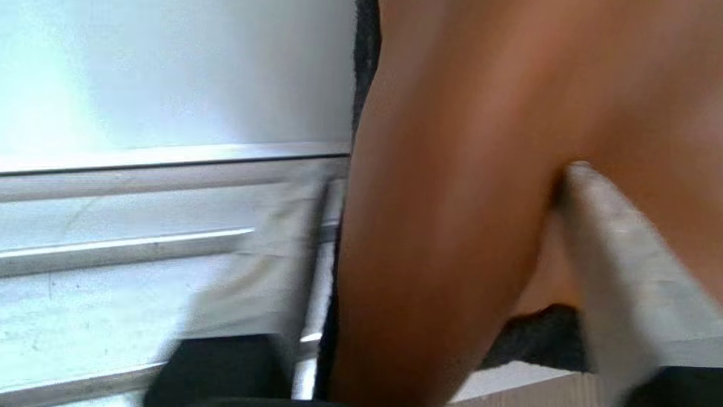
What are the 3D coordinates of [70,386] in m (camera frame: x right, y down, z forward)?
(-0.095, 0.060, 0.165)

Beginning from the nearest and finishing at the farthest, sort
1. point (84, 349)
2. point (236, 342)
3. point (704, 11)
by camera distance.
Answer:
point (236, 342), point (704, 11), point (84, 349)

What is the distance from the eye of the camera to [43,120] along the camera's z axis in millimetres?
173

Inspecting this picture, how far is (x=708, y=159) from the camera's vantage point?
0.115m

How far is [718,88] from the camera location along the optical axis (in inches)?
4.43

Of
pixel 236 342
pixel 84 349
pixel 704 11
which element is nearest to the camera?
pixel 236 342

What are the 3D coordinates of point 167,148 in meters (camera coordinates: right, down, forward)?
(-0.070, -0.020, 0.180)

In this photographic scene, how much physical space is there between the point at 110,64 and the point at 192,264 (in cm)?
7.6

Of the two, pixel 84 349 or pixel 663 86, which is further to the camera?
pixel 84 349

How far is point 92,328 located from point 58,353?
0.012 metres

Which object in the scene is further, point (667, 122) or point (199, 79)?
point (199, 79)

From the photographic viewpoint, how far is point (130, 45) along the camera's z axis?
17.6 centimetres

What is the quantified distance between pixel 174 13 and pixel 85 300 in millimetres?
103

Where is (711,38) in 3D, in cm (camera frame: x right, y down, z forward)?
(8.4, -3.9, 10.8)

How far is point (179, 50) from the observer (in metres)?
0.177

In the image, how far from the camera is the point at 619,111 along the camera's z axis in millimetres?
110

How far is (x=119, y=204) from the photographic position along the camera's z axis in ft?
0.576

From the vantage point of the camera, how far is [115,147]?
6.96 inches

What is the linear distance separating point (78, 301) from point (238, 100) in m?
0.087

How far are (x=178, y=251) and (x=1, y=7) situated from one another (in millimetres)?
102

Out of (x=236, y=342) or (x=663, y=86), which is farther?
(x=663, y=86)

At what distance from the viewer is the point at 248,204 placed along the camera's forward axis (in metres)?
0.184

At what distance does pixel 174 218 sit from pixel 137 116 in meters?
0.039
